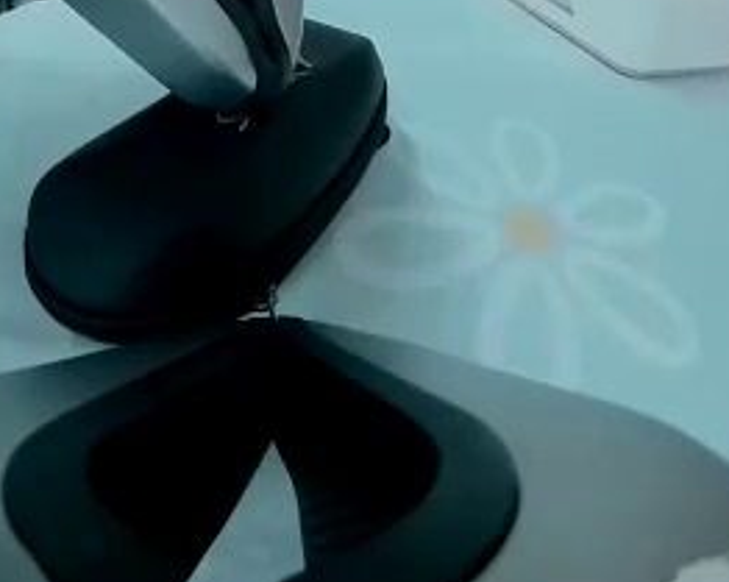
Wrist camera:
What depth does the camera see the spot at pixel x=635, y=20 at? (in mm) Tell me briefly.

243 millimeters, roughly.

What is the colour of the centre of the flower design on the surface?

Yellowish orange

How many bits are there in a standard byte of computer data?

Eight bits

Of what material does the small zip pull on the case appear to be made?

The zip pull appears to be made of metal.

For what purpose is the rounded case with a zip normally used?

It is normally used to store, carry and protect small belongings.

